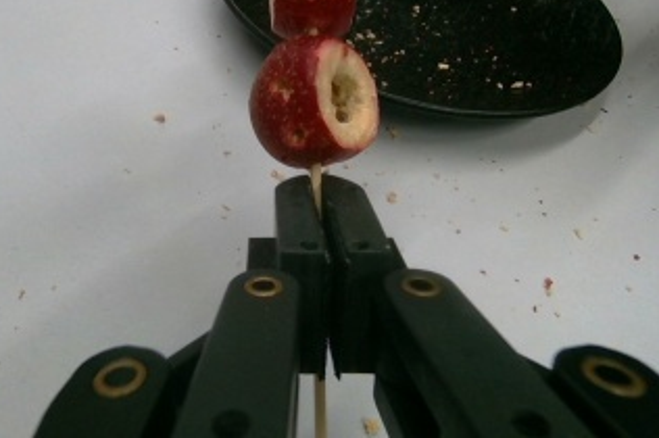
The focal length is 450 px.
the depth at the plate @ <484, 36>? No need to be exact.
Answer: Roughly 0.23 m.
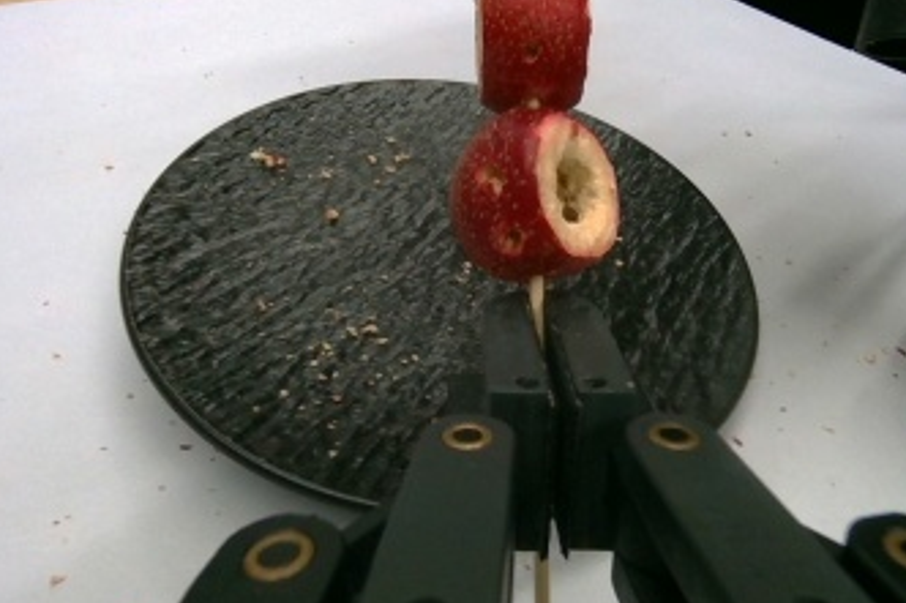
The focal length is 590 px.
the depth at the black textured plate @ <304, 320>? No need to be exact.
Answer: Roughly 0.18 m.
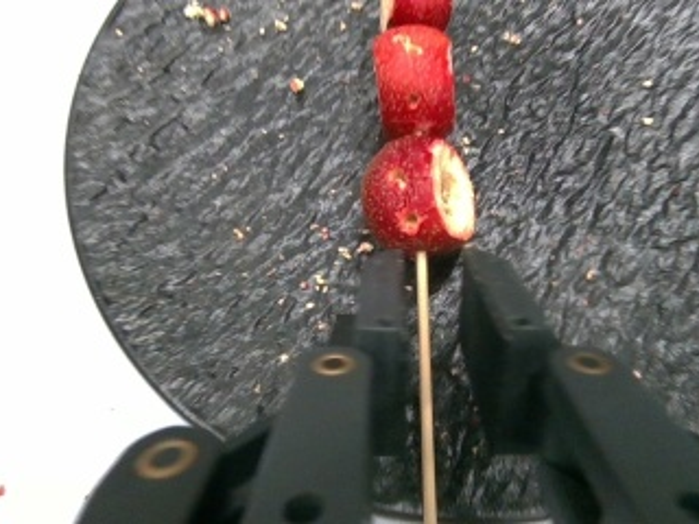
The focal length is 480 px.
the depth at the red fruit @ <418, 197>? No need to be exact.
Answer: Roughly 0.10 m.
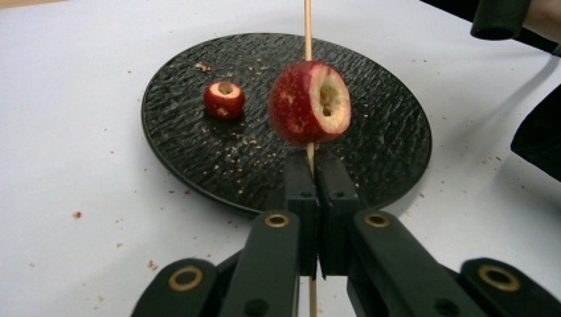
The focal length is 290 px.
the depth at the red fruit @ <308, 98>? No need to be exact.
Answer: Roughly 0.08 m.
